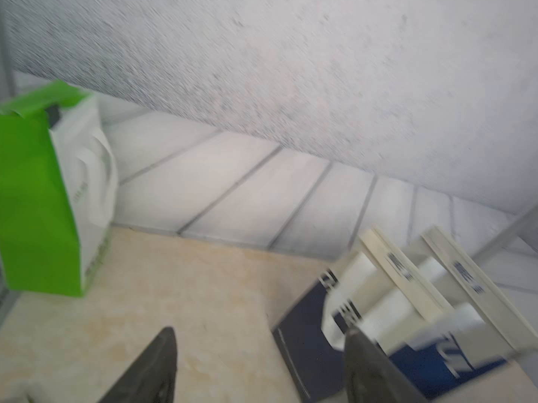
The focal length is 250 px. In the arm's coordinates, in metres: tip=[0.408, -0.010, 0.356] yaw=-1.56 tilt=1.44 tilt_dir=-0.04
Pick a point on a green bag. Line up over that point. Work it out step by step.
Green bag: pixel (50, 164)
Where the gripper would land: below the image
Error right in the image ≈ -0.190 m
Error up in the image ≈ 0.185 m
Image right, in the arm's axes = (cos(yaw), sin(yaw)) = (cos(-1.56), sin(-1.56)) = (0.011, -1.000)
Image up, in the arm's axes = (-sin(yaw), cos(yaw)) = (1.000, 0.011)
Move = error right · image right + error up · image up = -0.190 · (0.011, -1.000) + 0.185 · (1.000, 0.011) = (0.183, 0.192) m
New position = tip + move = (0.408, -0.010) + (0.183, 0.192) = (0.591, 0.182) m
Distance to move = √(0.183² + 0.192²) = 0.265 m
Lined up before the move (within 0.02 m)? 0.265 ≥ 0.02, so no
